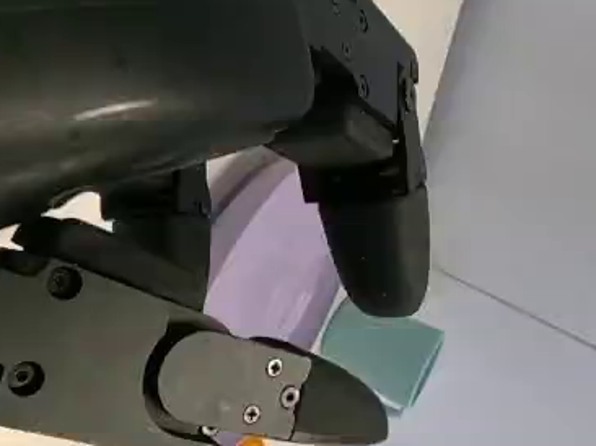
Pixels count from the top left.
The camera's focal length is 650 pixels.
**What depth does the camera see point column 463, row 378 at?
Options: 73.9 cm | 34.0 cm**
73.9 cm

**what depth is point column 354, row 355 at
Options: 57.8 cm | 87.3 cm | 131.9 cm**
57.8 cm

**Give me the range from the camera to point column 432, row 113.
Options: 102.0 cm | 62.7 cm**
62.7 cm

